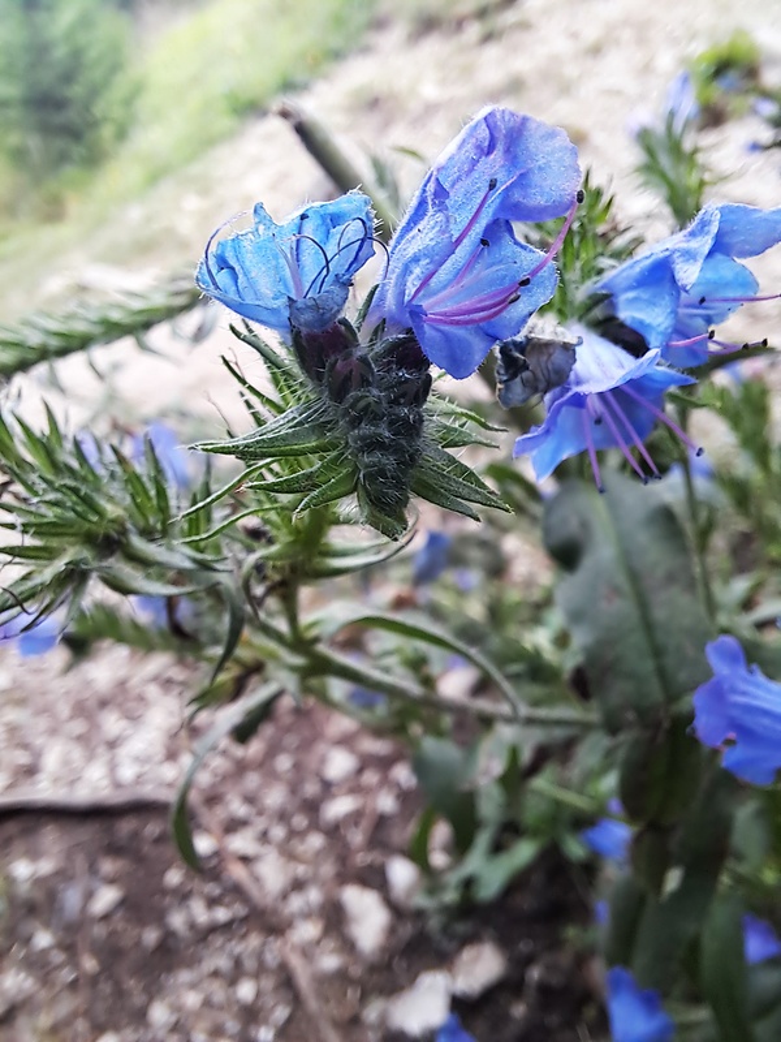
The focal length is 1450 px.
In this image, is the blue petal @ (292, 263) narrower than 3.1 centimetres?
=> Yes.
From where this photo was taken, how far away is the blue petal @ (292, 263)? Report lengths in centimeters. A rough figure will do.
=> 13 centimetres.
